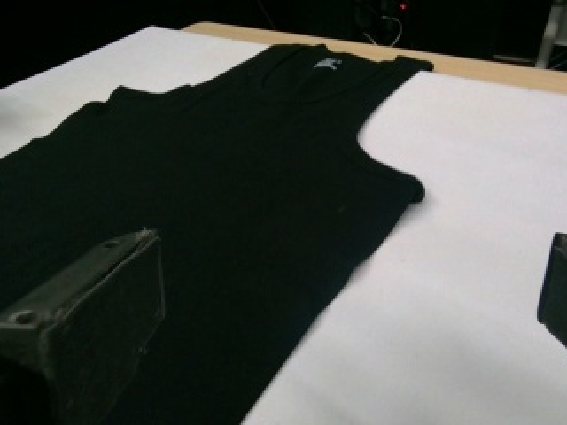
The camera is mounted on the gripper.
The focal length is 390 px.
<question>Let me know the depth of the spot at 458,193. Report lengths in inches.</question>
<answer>10 in</answer>
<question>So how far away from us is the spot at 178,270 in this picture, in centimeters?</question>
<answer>24 cm</answer>
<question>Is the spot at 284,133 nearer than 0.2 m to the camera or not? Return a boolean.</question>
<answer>False</answer>
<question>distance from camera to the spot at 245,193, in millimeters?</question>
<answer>290 mm</answer>
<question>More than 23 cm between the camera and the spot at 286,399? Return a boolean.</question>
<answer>False</answer>
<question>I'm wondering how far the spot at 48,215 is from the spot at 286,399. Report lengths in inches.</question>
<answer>10 in</answer>
